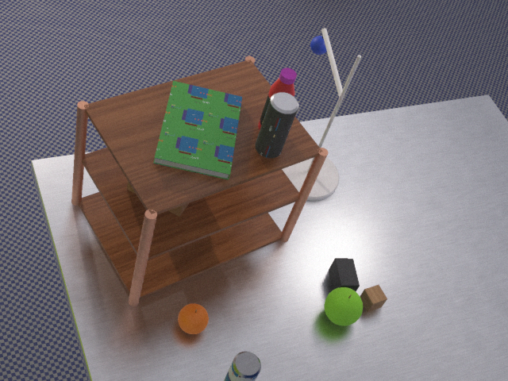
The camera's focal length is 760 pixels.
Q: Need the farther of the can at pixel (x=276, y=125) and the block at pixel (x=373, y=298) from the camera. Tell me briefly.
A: The block is deeper.
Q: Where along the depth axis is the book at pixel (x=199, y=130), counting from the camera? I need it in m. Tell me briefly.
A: The camera is 1.44 meters from the book at pixel (x=199, y=130).
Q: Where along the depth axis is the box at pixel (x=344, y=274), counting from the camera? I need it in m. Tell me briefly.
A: About 1.65 meters.
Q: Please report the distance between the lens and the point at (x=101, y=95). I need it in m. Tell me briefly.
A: 2.74 meters or so.
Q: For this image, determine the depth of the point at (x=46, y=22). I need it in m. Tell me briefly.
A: Depth: 2.91 meters.
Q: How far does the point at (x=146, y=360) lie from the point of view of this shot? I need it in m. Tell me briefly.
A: Somewhere near 1.48 meters.
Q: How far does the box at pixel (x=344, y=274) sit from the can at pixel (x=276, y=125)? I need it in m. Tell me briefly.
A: Straight line: 0.43 meters.
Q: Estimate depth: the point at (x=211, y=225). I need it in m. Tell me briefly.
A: It's roughly 1.52 meters from the lens.
